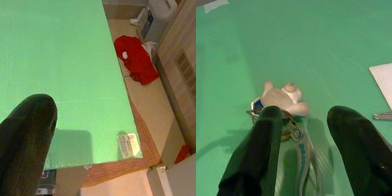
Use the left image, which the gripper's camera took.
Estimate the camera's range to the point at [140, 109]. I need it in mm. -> around 912 mm
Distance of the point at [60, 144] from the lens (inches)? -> around 9.9 in
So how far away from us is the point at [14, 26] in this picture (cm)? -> around 33.1 cm
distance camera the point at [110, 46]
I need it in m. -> around 0.344 m
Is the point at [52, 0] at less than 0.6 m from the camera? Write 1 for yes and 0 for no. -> 1
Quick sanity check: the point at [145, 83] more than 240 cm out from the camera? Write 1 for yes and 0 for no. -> 0
